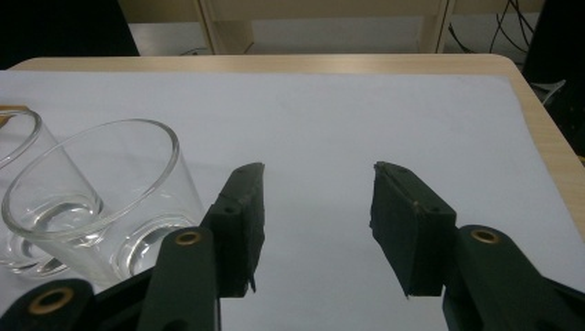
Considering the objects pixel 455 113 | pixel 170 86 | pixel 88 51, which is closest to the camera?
pixel 455 113

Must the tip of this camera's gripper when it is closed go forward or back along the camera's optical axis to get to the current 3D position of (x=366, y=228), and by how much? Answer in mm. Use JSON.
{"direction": "forward", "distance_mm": 82}

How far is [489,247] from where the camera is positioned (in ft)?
0.21

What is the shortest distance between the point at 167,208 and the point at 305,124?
7.04 inches

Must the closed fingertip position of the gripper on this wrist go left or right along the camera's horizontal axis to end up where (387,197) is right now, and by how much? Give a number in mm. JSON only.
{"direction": "right", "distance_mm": 19}

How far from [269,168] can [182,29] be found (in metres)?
2.77

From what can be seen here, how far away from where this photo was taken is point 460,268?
6.4 centimetres

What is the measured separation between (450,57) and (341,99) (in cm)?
19.5

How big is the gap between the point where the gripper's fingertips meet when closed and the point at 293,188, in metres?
0.11

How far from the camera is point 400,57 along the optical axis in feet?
1.33

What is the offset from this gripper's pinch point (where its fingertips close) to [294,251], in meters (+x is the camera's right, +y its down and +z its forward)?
(-0.008, 0.047, 0.075)

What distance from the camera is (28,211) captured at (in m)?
0.13

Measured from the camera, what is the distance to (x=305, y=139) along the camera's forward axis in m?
0.27

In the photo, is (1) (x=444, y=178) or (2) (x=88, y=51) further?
(2) (x=88, y=51)

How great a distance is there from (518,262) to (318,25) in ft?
8.40

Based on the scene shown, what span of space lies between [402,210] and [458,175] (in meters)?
0.17

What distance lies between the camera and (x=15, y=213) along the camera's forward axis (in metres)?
0.12

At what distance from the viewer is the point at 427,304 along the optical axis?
0.515 ft

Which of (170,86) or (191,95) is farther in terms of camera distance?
(170,86)

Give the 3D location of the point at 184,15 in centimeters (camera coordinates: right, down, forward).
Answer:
(-60.1, -83.3, 165.4)

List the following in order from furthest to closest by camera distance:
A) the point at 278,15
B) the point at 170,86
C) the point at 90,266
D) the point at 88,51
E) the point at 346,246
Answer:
1. the point at 278,15
2. the point at 88,51
3. the point at 170,86
4. the point at 346,246
5. the point at 90,266

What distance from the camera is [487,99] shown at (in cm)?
28.5

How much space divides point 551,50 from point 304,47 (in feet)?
4.48

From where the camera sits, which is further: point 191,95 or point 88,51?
point 88,51

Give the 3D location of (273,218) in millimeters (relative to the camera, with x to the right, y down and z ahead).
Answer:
(-13, 36, 207)

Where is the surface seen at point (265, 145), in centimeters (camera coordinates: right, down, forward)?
(-2.4, -1.8, 26.7)

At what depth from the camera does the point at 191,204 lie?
0.480 feet
